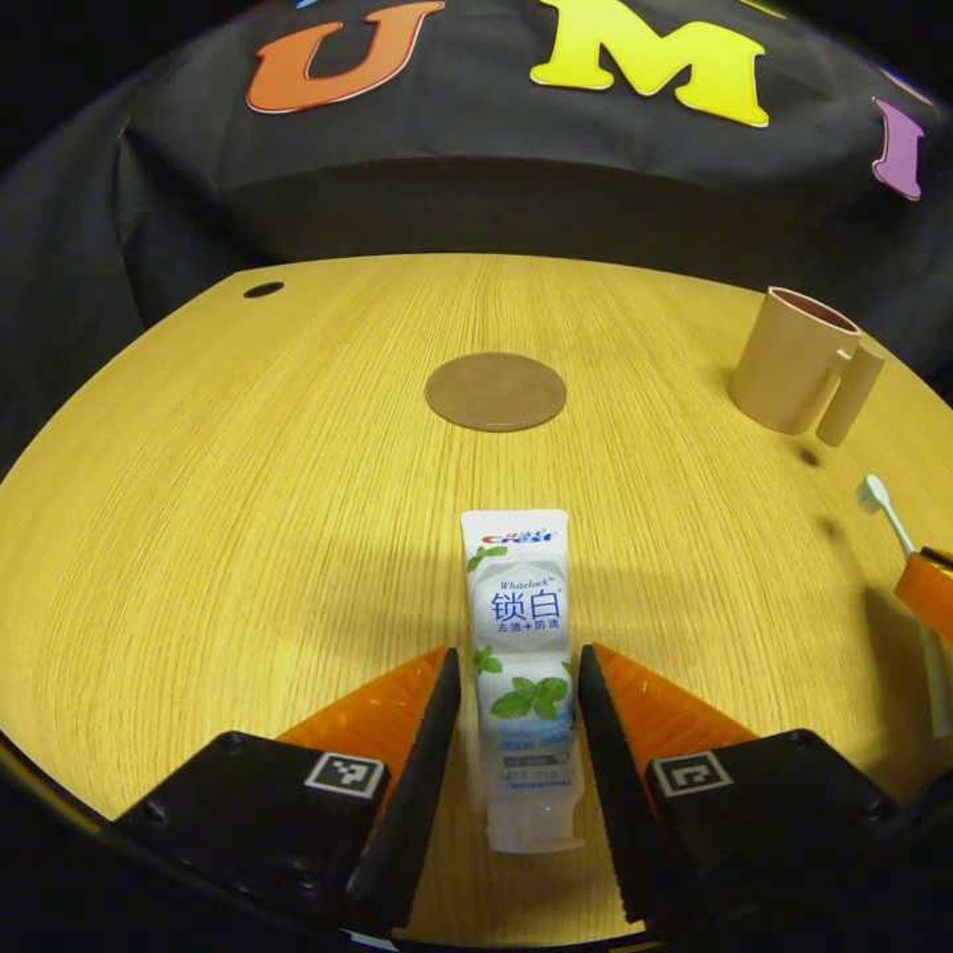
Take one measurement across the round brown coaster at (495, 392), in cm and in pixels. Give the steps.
Physical span: about 9.0 cm
Edges: (425, 392), (567, 392)
Span in pixels = 567 - 425 = 142 px
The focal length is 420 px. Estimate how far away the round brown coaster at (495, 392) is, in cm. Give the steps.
Distance from the camera = focal length * physical span / span in pixels = 420 * 9.0 / 142 = 26.6 cm
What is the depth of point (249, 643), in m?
0.132
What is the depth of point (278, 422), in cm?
22.6
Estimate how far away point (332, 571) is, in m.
0.163
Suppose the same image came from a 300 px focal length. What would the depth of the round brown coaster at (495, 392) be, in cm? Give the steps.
Distance from the camera = focal length * physical span / span in pixels = 300 * 9.0 / 142 = 19.0 cm
